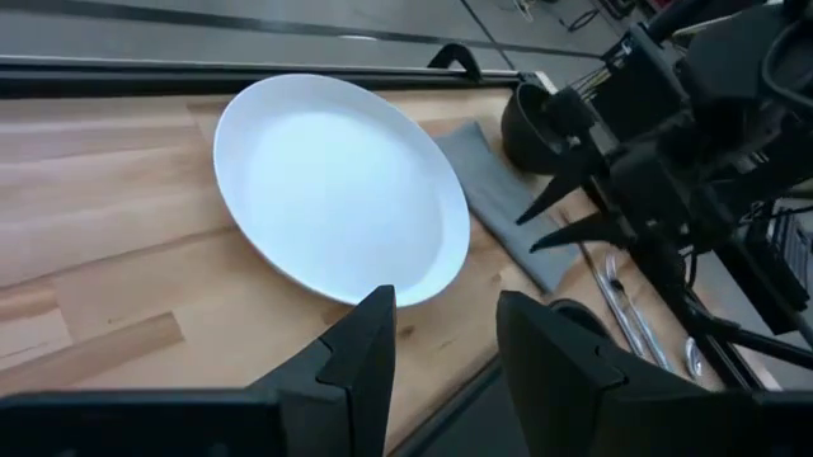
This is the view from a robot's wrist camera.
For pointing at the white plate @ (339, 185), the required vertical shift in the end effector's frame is down.
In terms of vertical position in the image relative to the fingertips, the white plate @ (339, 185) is further up.
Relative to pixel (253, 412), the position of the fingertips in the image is higher.
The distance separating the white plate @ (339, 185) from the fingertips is 32.3 cm.
